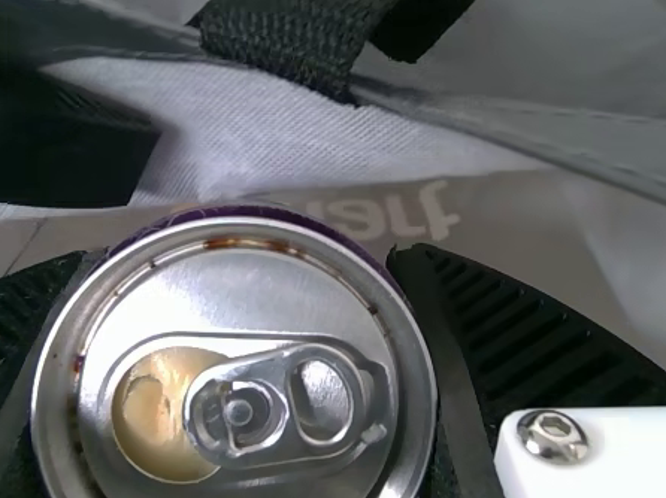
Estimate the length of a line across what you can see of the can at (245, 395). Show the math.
True size ≈ 5.5 cm
Endpoints: (32, 395), (435, 395)
Size in pixels = 435 − 32 = 403 px
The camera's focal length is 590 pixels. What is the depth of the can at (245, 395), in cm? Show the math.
Depth = focal length × true size ÷ size in pixels = 590 × 5.5 ÷ 403 = 8.1 cm
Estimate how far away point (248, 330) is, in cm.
8.4
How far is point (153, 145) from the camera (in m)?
0.149
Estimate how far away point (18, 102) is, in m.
0.118
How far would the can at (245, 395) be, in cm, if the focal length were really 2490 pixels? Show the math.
Depth = focal length × true size ÷ size in pixels = 2490 × 5.5 ÷ 403 = 34.0 cm
